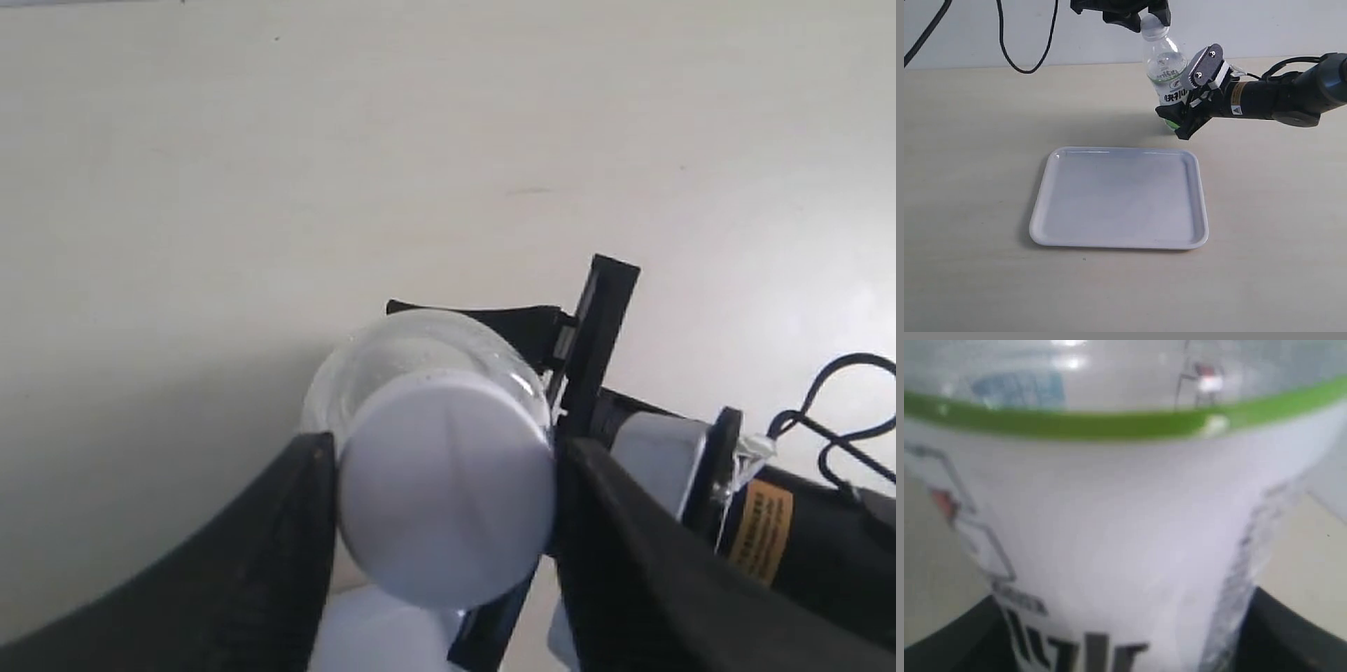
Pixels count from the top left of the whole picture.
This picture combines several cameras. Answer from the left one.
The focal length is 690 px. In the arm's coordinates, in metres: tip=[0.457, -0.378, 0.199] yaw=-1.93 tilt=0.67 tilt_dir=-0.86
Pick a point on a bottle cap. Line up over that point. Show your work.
Bottle cap: at (445, 490)
Where the gripper would land: (279, 470)
Offset right in the picture: about -0.009 m, ignoring height (the point only appears right of the landing spot because of the viewpoint)
Offset up in the picture: about 0.001 m
Picture right, in the arm's axes = (cos(yaw), sin(yaw)) = (cos(-1.93), sin(-1.93)) = (-0.352, -0.936)
Picture up, in the arm's axes = (-sin(yaw), cos(yaw)) = (0.936, -0.352)
Move = offset right * picture right + offset up * picture up = -0.009 * (-0.352, -0.936) + 0.001 * (0.936, -0.352) = (0.004, 0.008) m
New position = tip + move = (0.457, -0.378) + (0.004, 0.008) = (0.461, -0.370) m
Distance to move = sqrt(0.004^2 + 0.008^2) = 0.009 m
Lined up before the move (within 0.02 m)? 0.009 < 0.02, so yes
